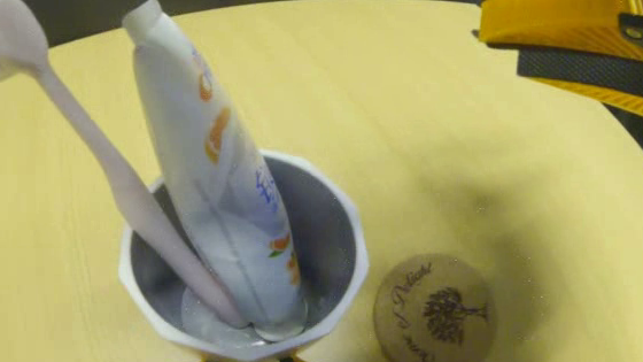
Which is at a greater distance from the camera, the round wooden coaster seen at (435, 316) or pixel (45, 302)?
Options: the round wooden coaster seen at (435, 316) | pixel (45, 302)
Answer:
the round wooden coaster seen at (435, 316)
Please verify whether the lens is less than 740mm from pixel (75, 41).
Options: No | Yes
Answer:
Yes
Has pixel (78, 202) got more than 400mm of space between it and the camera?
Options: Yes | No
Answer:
No
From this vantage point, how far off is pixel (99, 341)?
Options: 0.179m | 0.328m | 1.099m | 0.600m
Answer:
0.179m
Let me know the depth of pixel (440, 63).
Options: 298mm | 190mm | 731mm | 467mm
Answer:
467mm
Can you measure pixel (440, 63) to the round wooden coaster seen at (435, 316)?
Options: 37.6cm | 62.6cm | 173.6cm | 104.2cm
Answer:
37.6cm
